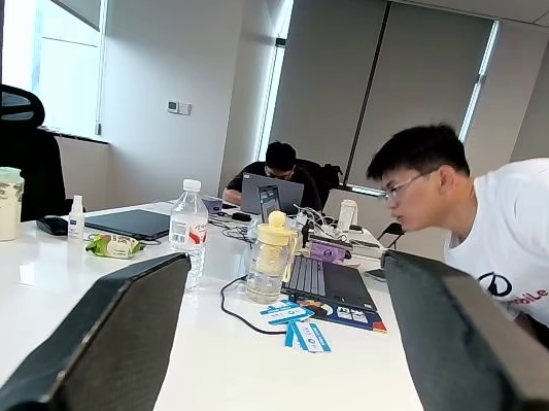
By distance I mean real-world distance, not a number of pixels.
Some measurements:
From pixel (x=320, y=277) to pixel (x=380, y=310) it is 19.5 cm.
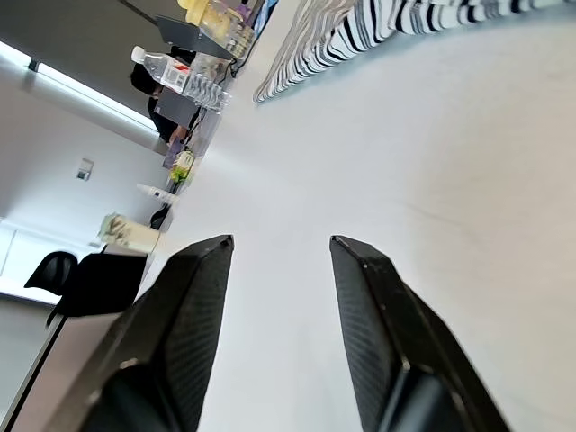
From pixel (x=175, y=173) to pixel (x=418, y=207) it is 85.3 cm.
